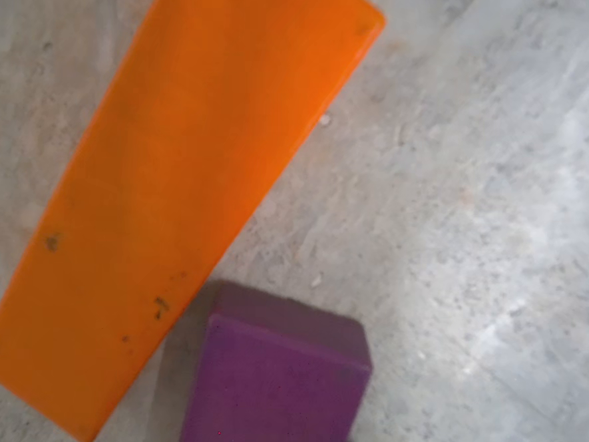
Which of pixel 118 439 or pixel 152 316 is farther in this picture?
pixel 118 439

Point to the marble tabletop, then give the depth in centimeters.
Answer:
(575, 210), 8.1 centimeters

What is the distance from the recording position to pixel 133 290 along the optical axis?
0.237ft

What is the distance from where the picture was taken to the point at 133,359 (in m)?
0.076

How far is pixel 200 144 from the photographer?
6.6 centimetres

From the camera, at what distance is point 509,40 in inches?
2.89

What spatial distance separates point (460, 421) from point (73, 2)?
0.332 feet

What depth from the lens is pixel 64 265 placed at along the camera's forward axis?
0.070 metres

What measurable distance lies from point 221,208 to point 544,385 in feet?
0.220

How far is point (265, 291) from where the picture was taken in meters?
0.085

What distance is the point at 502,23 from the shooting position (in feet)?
0.239

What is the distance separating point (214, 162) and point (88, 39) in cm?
3.2

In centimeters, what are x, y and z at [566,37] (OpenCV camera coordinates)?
(4.0, -2.6, 7.3)

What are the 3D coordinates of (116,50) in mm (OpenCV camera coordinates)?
(-31, -28, 73)

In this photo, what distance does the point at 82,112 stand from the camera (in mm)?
76

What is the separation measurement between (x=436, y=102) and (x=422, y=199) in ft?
0.049
